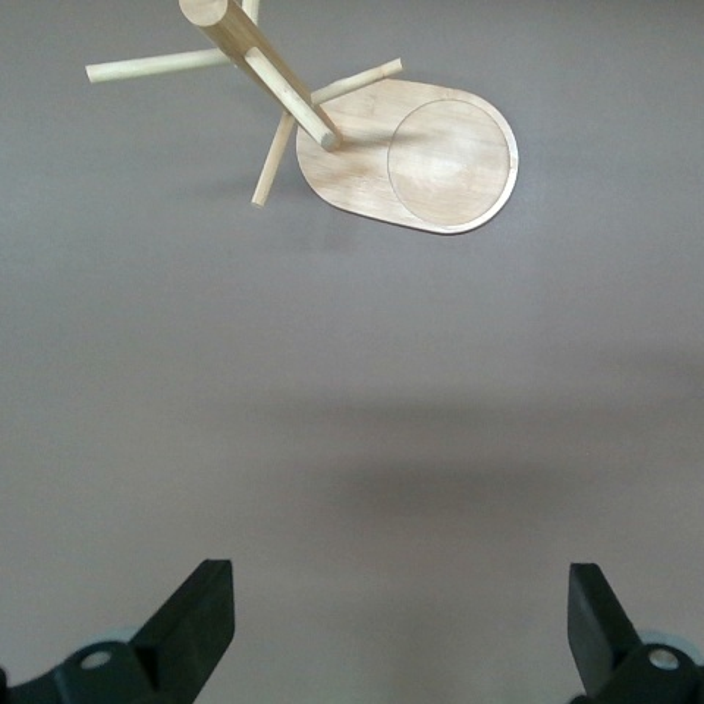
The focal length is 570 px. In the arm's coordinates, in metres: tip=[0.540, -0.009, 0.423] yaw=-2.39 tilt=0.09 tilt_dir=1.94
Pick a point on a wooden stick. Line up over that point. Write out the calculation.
Wooden stick: at (210, 57)
Spot straight below the gripper: (443, 345)
Gap right in the picture ≈ -0.127 m
Gap up in the picture ≈ 0.208 m
Picture right, in the arm's axes = (cos(yaw), sin(yaw)) = (cos(-2.39), sin(-2.39)) = (-0.731, -0.683)
Picture up, in the arm's axes = (-sin(yaw), cos(yaw)) = (0.683, -0.731)
Move = gap right × picture right + gap up × picture up = -0.127 × (-0.731, -0.683) + 0.208 × (0.683, -0.731) = (0.235, -0.065) m
New position = tip + move = (0.540, -0.009) + (0.235, -0.065) = (0.775, -0.074) m
Distance to move = √(0.235² + (-0.065)²) = 0.244 m
Lined up to begin with (within 0.02 m)? 0.244 ≥ 0.02, so no
